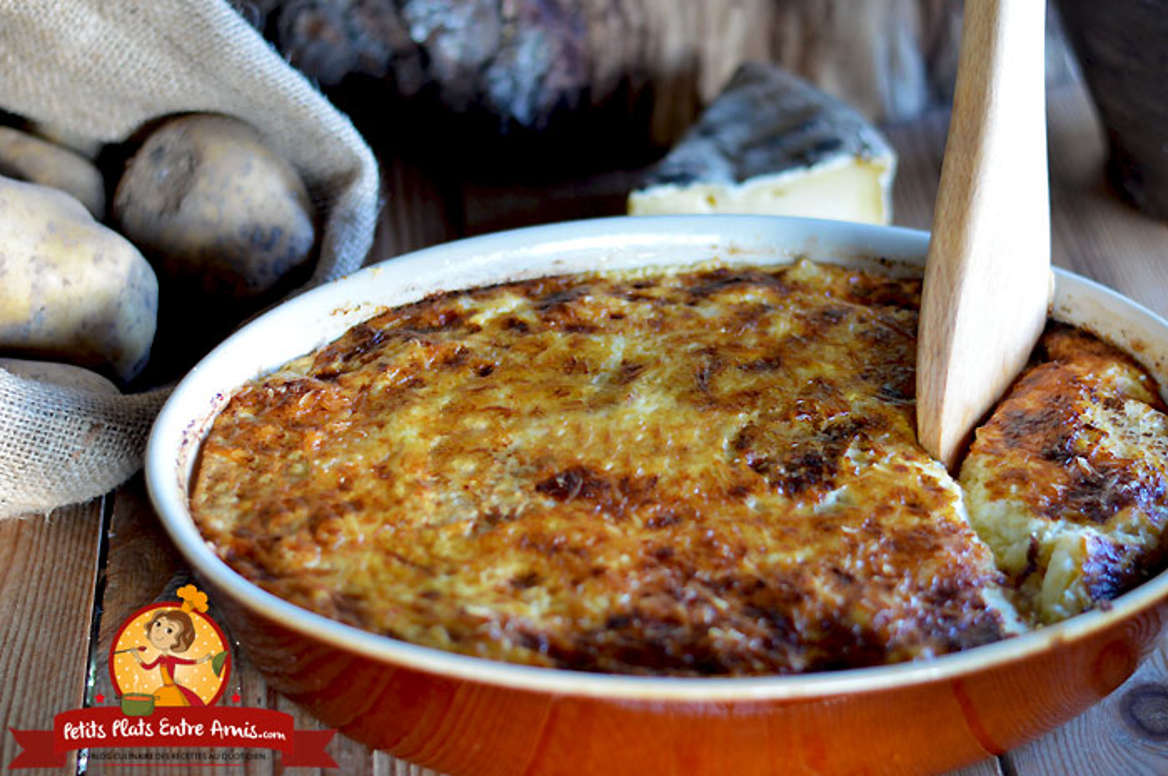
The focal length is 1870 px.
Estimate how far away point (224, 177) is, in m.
0.600
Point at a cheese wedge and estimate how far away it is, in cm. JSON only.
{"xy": [775, 157], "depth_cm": 68.6}
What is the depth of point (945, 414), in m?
0.503
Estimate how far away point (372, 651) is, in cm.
41.4
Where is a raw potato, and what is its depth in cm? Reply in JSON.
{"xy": [216, 206], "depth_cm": 59.8}
